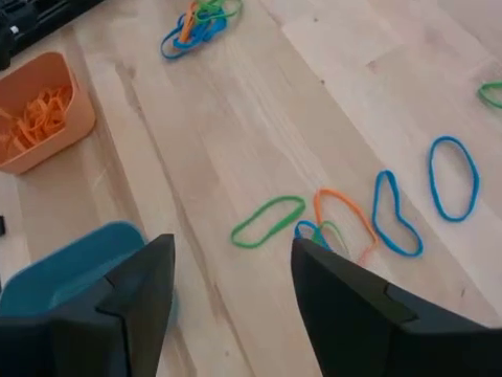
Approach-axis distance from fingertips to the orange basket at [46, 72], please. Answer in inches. 14 inches
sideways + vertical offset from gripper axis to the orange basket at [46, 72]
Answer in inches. 8 inches left and 2 inches up
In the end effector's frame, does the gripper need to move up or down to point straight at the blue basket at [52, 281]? down
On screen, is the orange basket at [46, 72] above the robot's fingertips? yes
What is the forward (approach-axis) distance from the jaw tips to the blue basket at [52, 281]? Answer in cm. 19 centimeters
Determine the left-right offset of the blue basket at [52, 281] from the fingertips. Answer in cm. 16 centimeters left
